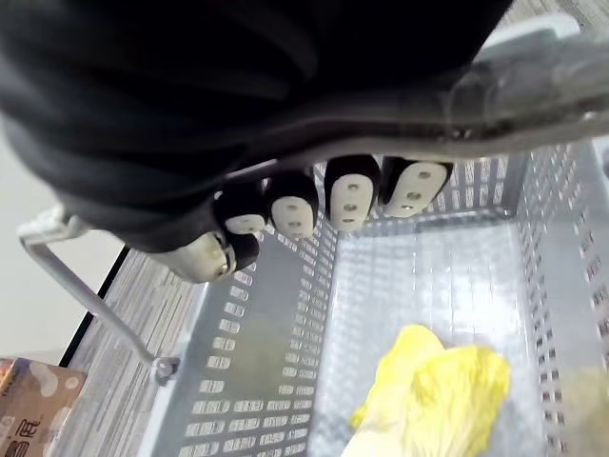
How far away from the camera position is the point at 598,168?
124 millimetres

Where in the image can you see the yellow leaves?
(432,390)

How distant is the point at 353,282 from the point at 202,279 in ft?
0.931

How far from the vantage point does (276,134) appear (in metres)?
0.068

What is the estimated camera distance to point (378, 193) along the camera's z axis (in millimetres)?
94

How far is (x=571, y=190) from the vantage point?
151 millimetres

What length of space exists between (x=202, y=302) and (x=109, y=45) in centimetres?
16.5

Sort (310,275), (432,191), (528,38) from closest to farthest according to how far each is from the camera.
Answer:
(432,191)
(528,38)
(310,275)

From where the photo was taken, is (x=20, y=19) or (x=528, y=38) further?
(x=528, y=38)

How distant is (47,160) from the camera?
56mm

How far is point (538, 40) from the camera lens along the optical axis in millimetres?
169

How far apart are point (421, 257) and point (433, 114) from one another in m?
0.307

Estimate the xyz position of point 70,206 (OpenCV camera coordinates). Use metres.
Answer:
(-0.052, -0.008, 0.067)

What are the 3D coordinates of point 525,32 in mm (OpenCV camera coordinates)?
(137, -123, 168)

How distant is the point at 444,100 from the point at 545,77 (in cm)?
1.6

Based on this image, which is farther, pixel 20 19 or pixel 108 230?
pixel 108 230

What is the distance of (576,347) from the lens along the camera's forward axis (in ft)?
0.472

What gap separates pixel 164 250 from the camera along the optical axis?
0.084 meters
